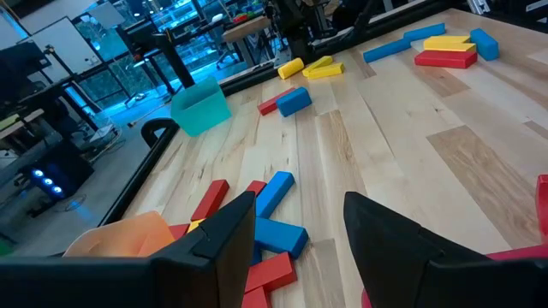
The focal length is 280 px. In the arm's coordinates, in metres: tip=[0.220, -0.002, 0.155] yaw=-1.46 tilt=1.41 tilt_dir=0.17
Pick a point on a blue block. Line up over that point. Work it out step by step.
Blue block: at (280, 238)
Where the gripper would land: below the image
Gap right in the image ≈ -0.060 m
Gap up in the image ≈ 0.120 m
Image right, in the arm's axes = (cos(yaw), sin(yaw)) = (cos(-1.46), sin(-1.46)) = (0.111, -0.994)
Image up, in the arm's axes = (-sin(yaw), cos(yaw)) = (0.994, 0.111)
Move = gap right × image right + gap up × image up = -0.060 × (0.111, -0.994) + 0.120 × (0.994, 0.111) = (0.113, 0.073) m
Goal = tip + move = (0.220, -0.002) + (0.113, 0.073) = (0.333, 0.071) m
Distance to move = √(0.113² + 0.073²) = 0.135 m
Already lined up (within 0.02 m)? 0.135 ≥ 0.02, so no
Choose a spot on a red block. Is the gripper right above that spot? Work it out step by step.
Red block: at (210, 204)
Where the gripper would land: below the image
Gap right in the image ≈ -0.161 m
Gap up in the image ≈ 0.215 m
Image right, in the arm's axes = (cos(yaw), sin(yaw)) = (cos(-1.46), sin(-1.46)) = (0.111, -0.994)
Image up, in the arm's axes = (-sin(yaw), cos(yaw)) = (0.994, 0.111)
Move = gap right × image right + gap up × image up = -0.161 × (0.111, -0.994) + 0.215 × (0.994, 0.111) = (0.196, 0.184) m
Goal = tip + move = (0.220, -0.002) + (0.196, 0.184) = (0.416, 0.182) m
Distance to move = √(0.196² + 0.184²) = 0.269 m
Lined up (within 0.02 m)? 0.269 ≥ 0.02, so no
